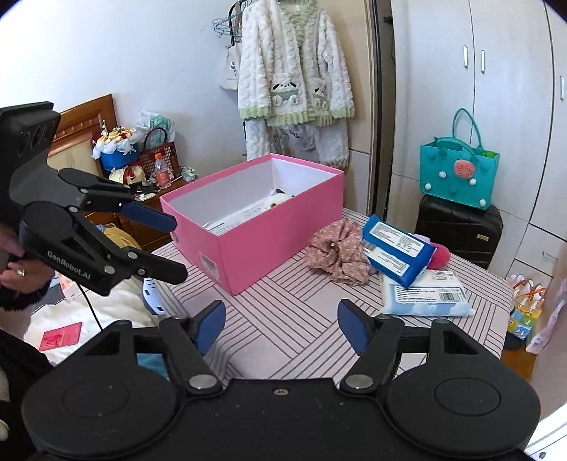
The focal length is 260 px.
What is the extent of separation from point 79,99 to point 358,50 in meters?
1.448

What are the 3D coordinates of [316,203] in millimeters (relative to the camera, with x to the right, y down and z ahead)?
(62, -75, 444)

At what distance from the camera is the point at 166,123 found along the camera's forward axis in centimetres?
121.6

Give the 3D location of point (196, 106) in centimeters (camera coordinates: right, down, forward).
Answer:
(-51.0, -85.0, 138.1)

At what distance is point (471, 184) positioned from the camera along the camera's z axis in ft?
2.436

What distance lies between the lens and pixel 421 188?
2.965 feet

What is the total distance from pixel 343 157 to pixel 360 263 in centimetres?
114.2

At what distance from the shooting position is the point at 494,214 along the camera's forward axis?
75.2cm

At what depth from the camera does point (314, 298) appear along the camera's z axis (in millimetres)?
374

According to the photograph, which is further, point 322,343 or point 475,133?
point 475,133

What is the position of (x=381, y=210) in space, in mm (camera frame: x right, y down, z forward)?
(576, -205, 1420)

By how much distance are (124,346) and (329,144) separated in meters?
1.415

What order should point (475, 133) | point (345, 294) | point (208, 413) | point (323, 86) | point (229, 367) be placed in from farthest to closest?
point (323, 86) → point (475, 133) → point (345, 294) → point (229, 367) → point (208, 413)

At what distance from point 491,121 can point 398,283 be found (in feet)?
2.954

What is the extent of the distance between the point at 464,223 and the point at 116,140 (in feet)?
4.947

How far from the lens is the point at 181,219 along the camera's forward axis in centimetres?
38.3

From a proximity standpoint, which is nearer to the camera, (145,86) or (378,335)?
(378,335)

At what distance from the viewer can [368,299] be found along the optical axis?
362 millimetres

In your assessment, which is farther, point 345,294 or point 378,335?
point 345,294

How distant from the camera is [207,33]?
1.150 m

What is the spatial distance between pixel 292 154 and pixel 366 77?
74.4 centimetres

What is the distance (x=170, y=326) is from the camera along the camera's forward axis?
8.6 centimetres

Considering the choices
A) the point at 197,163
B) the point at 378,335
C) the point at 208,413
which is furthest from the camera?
the point at 197,163
